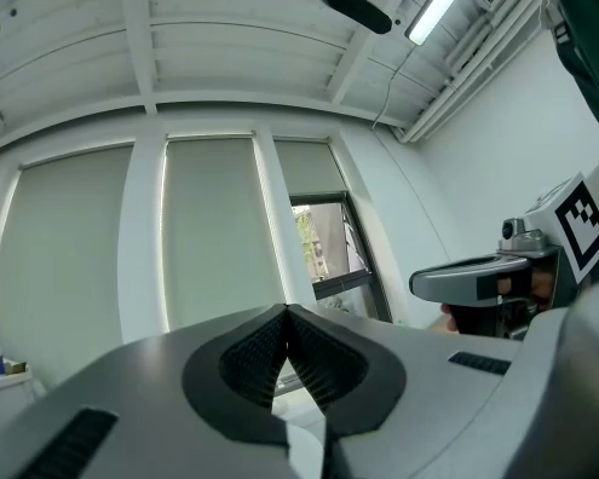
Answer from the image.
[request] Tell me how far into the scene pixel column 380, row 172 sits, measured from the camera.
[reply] 164.8cm
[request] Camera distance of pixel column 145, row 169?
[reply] 92.2cm
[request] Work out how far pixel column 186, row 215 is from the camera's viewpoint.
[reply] 108.8cm
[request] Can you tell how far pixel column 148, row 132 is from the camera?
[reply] 97.7cm
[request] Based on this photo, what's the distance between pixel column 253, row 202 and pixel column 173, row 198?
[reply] 57.6cm
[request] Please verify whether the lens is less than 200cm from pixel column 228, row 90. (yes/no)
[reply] yes
